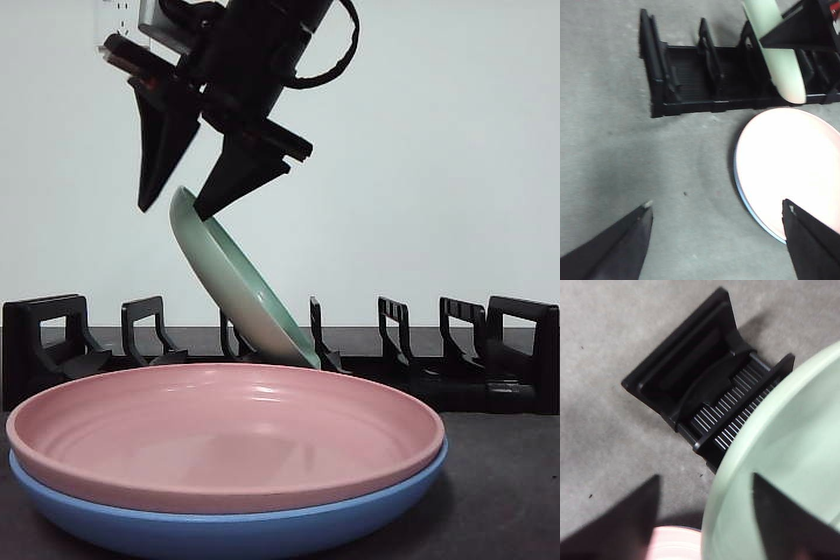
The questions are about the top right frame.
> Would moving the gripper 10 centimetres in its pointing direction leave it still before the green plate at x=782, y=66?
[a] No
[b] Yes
b
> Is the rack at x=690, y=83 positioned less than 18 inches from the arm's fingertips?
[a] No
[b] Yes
b
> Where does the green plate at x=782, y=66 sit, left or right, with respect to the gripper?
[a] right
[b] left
a
